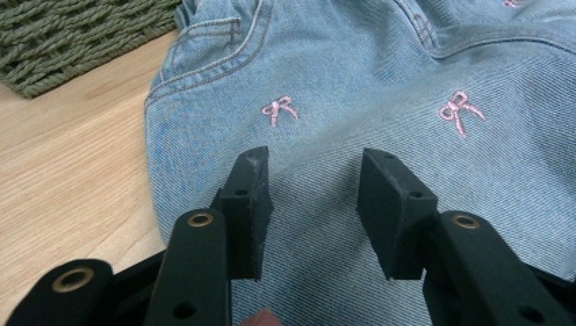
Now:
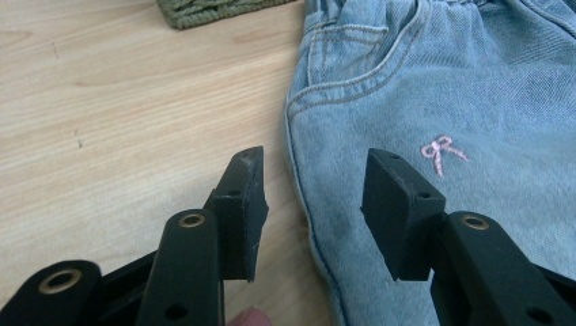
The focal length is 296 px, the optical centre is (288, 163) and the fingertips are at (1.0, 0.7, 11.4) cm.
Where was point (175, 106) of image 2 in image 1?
[26, 176]
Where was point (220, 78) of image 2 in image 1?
[71, 137]
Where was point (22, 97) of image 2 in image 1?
out of view
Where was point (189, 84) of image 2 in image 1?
[40, 151]
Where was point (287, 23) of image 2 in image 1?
[137, 68]
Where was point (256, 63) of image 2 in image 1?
[106, 115]
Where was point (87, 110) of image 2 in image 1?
out of view
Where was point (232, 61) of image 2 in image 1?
[83, 119]
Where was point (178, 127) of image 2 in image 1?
[28, 196]
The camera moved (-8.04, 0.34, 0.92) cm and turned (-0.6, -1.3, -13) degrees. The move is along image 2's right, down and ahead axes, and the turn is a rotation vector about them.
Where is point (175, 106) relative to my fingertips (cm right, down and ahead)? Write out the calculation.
In image 1: (26, 176)
Lens distortion: small
Corrected for the turn = (26, 176) rotated by (0.6, 1.3, 13) degrees = (42, 115)
Disparity in x = 42 - 175 = -133 px
Pixels from centre = 42 - 288 = -246 px
Depth = (focal length * move right - pixels from centre * move ahead) / disparity = (296 * (-8.04) - (-246) * 0.92) / (-133) = (-2379.84 - (-226.32)) / (-133) = -2153.52 / (-133) = 16.2 cm
Right of the camera = (x - centre x) * depth / focal length = (175 - 288) * 16.2 / 296 = -6.2 cm
Down from the camera = (y - centre y) * depth / focal length = (106 - 163) * 16.2 / 296 = -3.1 cm
From the fingertips = (right, down, depth) - fingertips = (-6.2, -3.1, 16.2) - (1.0, 0.7, 11.4) = (-7.2, -3.8, 4.8) cm
If I closed now, would that point be between the fingertips? no
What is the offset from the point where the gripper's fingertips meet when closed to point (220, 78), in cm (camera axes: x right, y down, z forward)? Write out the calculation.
In image 1: (71, 137)
Lens distortion: small
Corrected for the turn = (71, 137) rotated by (0.6, 1.3, 13) degrees = (92, 88)
Disparity in x = 92 - 220 = -128 px
Pixels from centre = 92 - 288 = -196 px
Depth = (focal length * move right - pixels from centre * move ahead) / disparity = (296 * (-8.04) - (-196) * 0.92) / (-128) = (-2379.84 - (-180.32)) / (-128) = -2199.52 / (-128) = 17.2 cm
Right of the camera = (x - centre x) * depth / focal length = (220 - 288) * 17.2 / 296 = -4.0 cm
Down from the camera = (y - centre y) * depth / focal length = (78 - 163) * 17.2 / 296 = -4.9 cm
From the fingertips = (right, down, depth) - fingertips = (-4.0, -4.9, 17.2) - (1.0, 0.7, 11.4) = (-5.0, -5.6, 5.8) cm
If I closed now, would that point be between the fingertips? no
